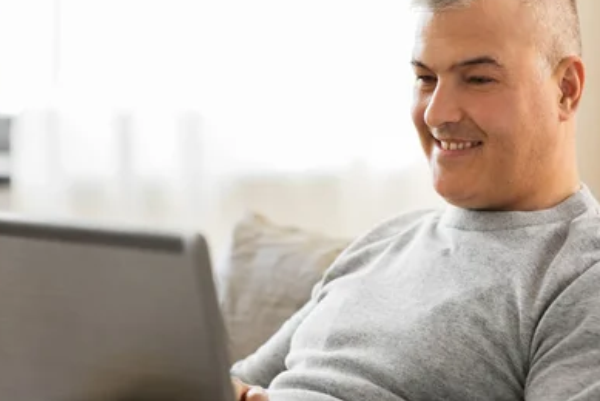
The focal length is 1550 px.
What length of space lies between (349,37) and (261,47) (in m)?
0.22

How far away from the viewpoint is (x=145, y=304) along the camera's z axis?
53.9 inches

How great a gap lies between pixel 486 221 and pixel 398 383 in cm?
23

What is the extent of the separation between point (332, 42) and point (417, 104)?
5.88ft

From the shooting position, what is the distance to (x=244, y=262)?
2372 mm

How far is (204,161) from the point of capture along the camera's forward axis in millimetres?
3563

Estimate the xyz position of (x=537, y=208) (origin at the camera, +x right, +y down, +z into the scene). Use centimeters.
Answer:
(28, 1, 183)

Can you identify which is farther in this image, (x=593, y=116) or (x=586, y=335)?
(x=593, y=116)

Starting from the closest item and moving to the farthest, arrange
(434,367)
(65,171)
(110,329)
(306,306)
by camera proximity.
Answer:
(110,329) → (434,367) → (306,306) → (65,171)

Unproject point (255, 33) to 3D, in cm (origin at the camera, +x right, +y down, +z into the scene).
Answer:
(-10, -39, 361)

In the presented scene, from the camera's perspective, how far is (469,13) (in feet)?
5.86

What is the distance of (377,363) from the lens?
1777mm

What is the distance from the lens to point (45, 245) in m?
1.44

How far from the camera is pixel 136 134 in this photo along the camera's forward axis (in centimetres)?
353

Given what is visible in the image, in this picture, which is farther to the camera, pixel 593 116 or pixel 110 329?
pixel 593 116

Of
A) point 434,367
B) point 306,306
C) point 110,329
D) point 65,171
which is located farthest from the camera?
point 65,171

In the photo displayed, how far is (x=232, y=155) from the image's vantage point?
142 inches

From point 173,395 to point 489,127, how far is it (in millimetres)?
587

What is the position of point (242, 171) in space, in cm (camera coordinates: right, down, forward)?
(-13, -7, 362)

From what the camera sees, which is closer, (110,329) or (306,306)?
(110,329)

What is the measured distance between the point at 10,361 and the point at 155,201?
199 centimetres

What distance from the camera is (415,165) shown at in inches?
148

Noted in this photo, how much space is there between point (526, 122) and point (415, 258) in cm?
22
